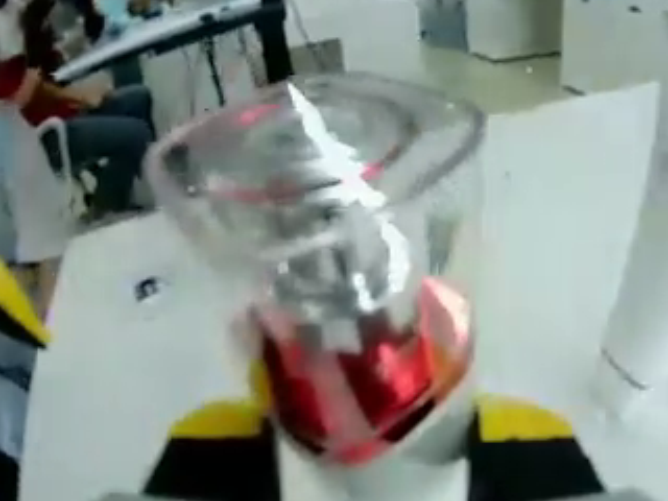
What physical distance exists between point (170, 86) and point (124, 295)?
1.665 meters

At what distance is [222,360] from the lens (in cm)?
27.6

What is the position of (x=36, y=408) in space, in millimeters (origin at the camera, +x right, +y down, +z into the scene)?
(-217, 119, 249)

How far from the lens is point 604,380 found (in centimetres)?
19.3

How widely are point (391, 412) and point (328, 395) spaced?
0.036 feet

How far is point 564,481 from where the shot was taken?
6.4 centimetres

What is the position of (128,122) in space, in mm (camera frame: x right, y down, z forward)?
(-734, -430, 1375)

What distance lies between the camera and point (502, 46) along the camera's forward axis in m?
3.152

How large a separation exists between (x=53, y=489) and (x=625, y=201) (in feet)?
1.642

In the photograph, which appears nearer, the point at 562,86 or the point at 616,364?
the point at 616,364

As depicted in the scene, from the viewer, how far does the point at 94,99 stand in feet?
4.489

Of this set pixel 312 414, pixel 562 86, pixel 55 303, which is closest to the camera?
pixel 312 414

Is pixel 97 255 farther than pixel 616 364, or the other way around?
pixel 97 255

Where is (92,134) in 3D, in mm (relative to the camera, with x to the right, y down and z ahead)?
(-844, -374, 1313)

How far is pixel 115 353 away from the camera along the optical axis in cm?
28.9

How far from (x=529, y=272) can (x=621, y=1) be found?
2.558 metres

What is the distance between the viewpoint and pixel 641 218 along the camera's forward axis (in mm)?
153

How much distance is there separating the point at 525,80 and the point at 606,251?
3.044 metres

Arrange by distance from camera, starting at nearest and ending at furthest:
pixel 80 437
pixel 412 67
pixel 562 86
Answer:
pixel 80 437 < pixel 412 67 < pixel 562 86

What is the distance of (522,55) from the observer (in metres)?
3.226

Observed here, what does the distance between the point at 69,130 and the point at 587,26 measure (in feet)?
9.263

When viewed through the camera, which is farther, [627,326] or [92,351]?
[92,351]

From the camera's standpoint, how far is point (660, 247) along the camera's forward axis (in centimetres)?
14.0
